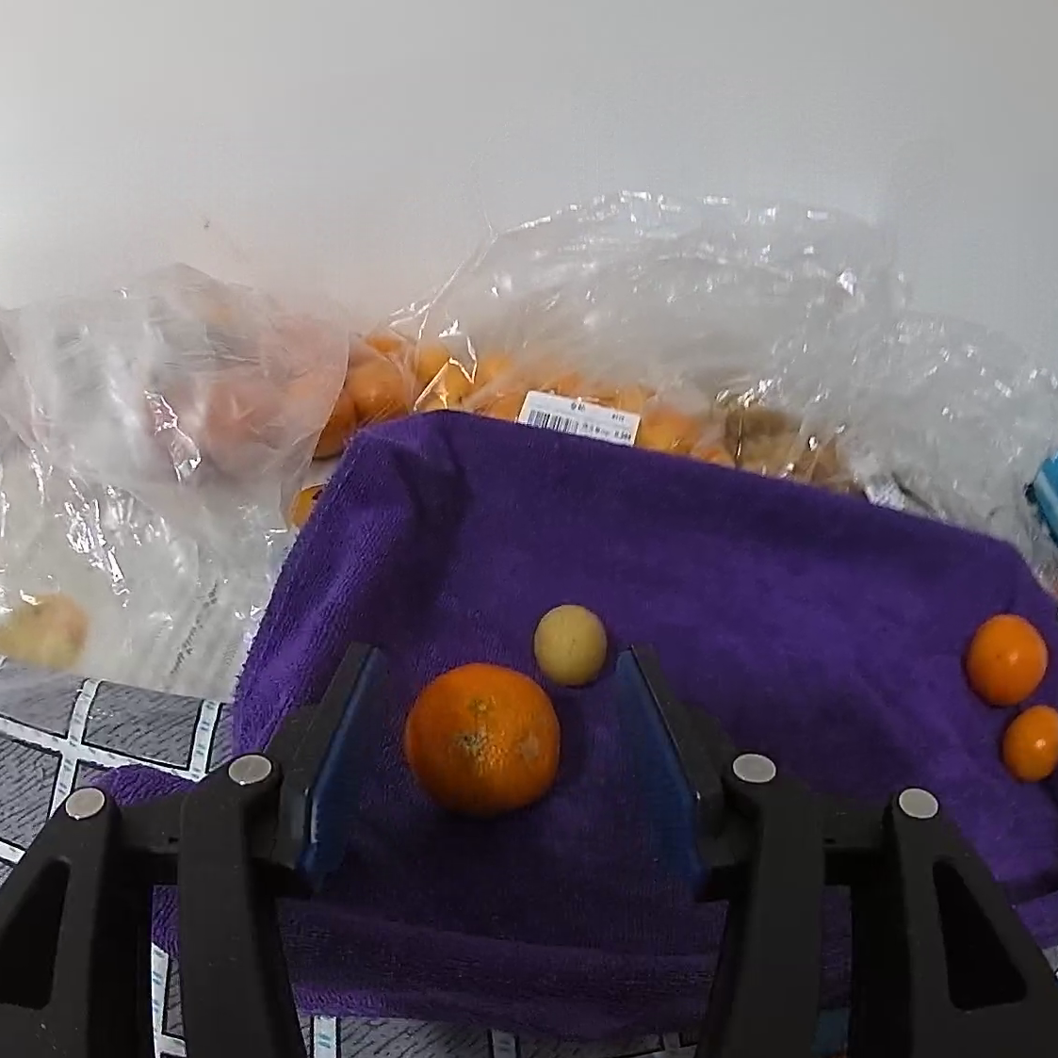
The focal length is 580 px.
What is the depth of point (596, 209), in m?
0.255
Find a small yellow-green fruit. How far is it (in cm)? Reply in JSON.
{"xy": [570, 644], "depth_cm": 17.2}
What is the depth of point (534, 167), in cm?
29.8
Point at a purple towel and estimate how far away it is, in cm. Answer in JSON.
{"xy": [817, 619], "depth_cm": 21.8}
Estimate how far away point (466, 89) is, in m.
0.270
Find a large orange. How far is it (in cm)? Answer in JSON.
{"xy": [481, 729], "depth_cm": 13.3}
